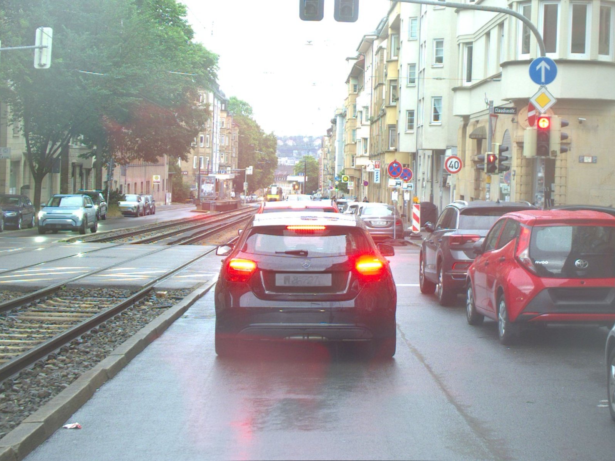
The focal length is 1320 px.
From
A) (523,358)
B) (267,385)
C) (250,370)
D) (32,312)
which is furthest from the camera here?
(32,312)

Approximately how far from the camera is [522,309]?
45.6 ft

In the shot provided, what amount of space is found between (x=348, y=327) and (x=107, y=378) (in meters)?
2.52

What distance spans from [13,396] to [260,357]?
9.04ft

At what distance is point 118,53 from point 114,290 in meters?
40.0

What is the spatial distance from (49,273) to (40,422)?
1599 cm

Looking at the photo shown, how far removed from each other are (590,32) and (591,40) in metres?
0.29

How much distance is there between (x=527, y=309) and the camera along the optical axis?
13.9 m

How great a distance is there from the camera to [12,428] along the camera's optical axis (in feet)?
28.9

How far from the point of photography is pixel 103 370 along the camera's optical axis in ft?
36.8

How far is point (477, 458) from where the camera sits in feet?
26.4

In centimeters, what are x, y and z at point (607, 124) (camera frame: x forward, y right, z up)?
(3898, 890, 312)

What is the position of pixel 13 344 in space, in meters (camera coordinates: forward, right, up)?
(14.92, -3.32, -1.28)

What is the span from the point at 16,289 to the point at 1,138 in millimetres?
48807

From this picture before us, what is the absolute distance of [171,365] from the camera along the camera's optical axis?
12333 mm

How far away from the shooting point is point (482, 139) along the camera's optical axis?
51741 millimetres

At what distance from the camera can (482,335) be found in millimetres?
15402

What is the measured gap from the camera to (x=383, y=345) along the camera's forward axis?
12.4 metres

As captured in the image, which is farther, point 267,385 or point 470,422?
point 267,385

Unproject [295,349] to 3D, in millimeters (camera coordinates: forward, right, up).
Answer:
(12370, -114, -1104)

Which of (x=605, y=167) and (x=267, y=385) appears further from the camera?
(x=605, y=167)

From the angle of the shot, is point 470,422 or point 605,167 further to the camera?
point 605,167

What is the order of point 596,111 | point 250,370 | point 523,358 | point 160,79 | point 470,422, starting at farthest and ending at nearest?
point 160,79, point 596,111, point 523,358, point 250,370, point 470,422
